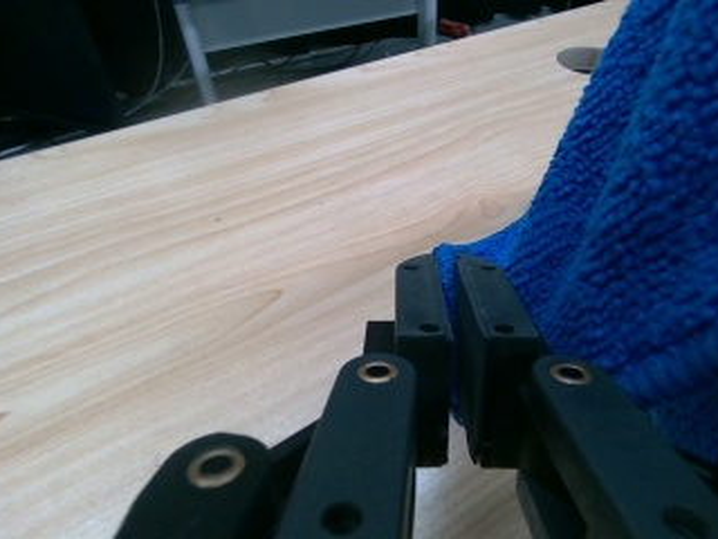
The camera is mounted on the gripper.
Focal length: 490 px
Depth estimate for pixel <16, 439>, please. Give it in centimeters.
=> It's 16.4 centimeters away.
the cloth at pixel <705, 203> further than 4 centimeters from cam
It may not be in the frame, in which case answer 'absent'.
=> Yes.
